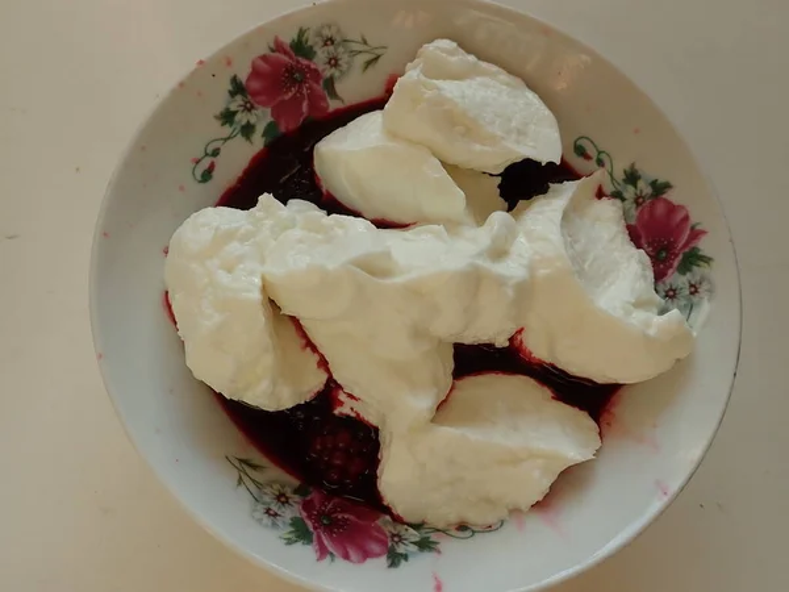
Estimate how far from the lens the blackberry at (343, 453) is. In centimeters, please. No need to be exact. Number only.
31
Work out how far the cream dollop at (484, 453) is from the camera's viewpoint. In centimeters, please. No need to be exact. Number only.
29
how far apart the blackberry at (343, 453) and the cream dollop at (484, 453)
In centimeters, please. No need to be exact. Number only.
4
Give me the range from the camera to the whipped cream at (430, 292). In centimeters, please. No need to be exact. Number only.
28
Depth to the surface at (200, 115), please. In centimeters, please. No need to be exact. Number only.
31
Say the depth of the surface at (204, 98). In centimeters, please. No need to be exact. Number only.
31
